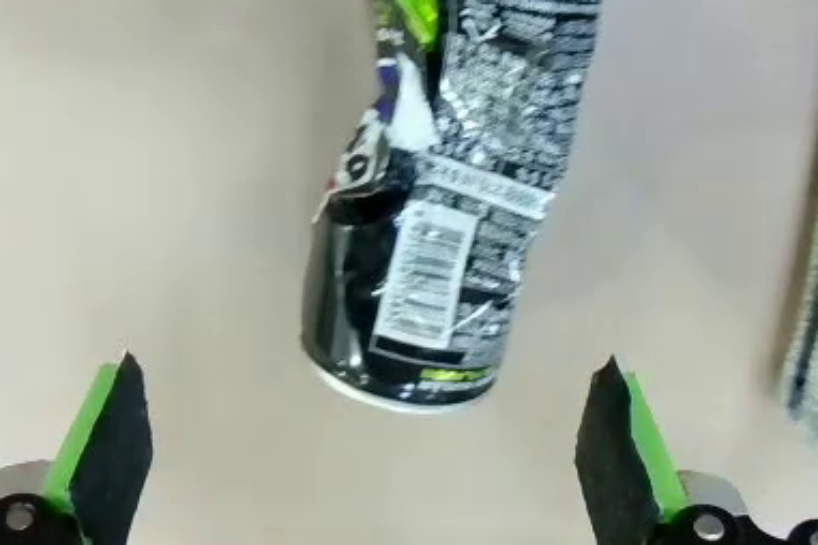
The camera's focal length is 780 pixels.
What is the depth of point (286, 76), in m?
0.203
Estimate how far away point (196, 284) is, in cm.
22.7
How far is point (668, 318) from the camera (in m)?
0.213
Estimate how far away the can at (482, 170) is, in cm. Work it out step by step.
Actual size ≈ 4.7 cm
Edge pixels: (351, 139), (556, 188)
Apparent size = √((556 − 351)² + (188 − 139)²) = 211 px
Depth = focal length × actual size ÷ apparent size = 780 × 4.7 ÷ 211 = 17.4 cm
